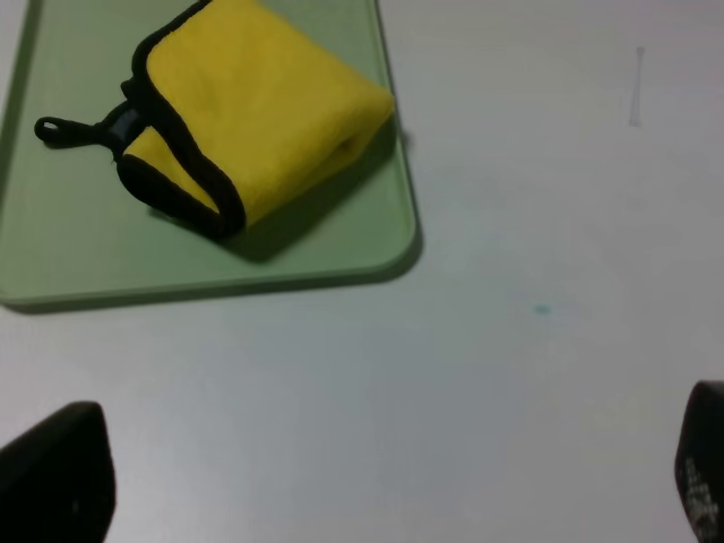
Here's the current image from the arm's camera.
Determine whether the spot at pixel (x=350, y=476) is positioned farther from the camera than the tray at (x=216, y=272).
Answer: no
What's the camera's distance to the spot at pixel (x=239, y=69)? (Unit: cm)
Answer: 41.2 cm
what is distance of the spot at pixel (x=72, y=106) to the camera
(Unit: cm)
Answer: 46.0 cm
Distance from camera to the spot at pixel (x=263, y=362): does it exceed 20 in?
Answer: no
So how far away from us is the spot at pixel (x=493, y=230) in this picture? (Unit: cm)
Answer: 41.1 cm
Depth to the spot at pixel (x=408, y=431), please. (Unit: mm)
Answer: 347 mm
